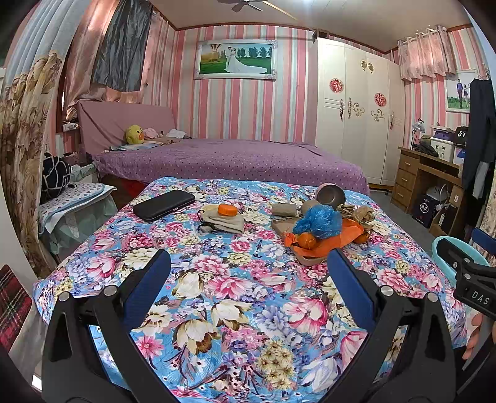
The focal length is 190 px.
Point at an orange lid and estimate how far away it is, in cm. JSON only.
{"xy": [229, 210], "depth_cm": 37.4}
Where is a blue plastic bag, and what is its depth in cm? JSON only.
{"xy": [321, 220], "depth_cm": 30.7}
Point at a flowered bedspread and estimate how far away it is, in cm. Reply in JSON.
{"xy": [241, 322], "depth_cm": 18.4}
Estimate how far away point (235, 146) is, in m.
1.841
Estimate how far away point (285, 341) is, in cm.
15.8
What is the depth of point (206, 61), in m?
2.567
